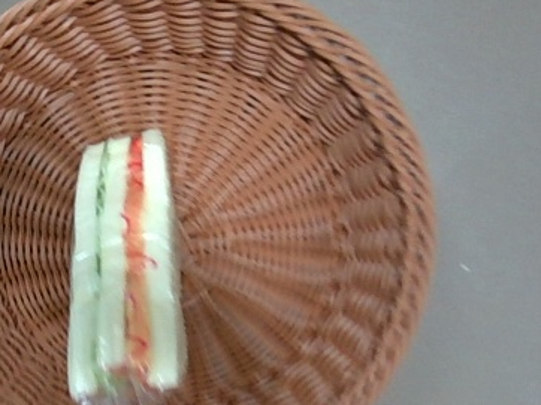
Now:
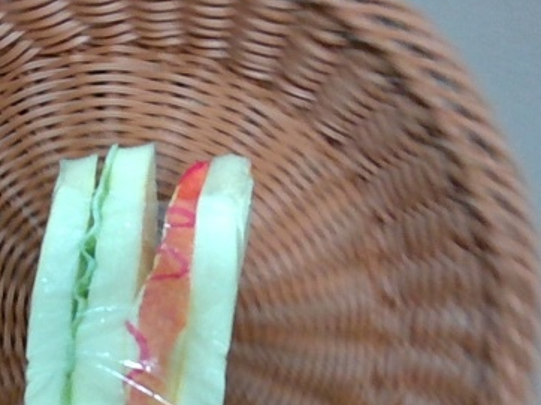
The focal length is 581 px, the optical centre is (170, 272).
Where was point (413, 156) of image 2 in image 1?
[354, 128]
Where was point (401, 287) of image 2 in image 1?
[350, 218]
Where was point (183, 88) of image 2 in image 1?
[203, 82]
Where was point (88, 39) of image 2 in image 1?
[141, 48]
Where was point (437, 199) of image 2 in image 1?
[369, 156]
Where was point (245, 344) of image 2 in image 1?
[244, 256]
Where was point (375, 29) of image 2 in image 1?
[325, 47]
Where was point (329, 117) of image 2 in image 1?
[302, 102]
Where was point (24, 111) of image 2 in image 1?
[97, 97]
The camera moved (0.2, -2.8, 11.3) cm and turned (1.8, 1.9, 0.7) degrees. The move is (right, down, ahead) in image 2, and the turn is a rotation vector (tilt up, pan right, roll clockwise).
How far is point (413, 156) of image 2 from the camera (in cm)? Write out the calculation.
Same point in image 1: (354, 128)
Lens distortion: small
With the camera's turn undone = (354, 128) rotated by (-1.8, -1.9, -0.7) degrees = (330, 146)
Parallax in x = 330 − 413 = -83 px
Pixels from centre = 330 − 170 = 160 px
Depth = (focal length × move right − pixels from centre × move ahead) ÷ parallax = (581 × 0.2 − 160 × 11.3) ÷ (-83) = (116.2 − 1808) ÷ (-83) = -1691.8 ÷ (-83) = 20.4 cm
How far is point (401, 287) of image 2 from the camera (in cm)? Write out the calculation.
Same point in image 1: (350, 218)
Lens distortion: small
With the camera's turn undone = (350, 218) rotated by (-1.8, -1.9, -0.7) degrees = (328, 235)
Parallax in x = 328 − 401 = -73 px
Pixels from centre = 328 − 170 = 158 px
Depth = (focal length × move right − pixels from centre × move ahead) ÷ parallax = (581 × 0.2 − 158 × 11.3) ÷ (-73) = (116.2 − 1785.4) ÷ (-73) = -1669.2 ÷ (-73) = 22.9 cm
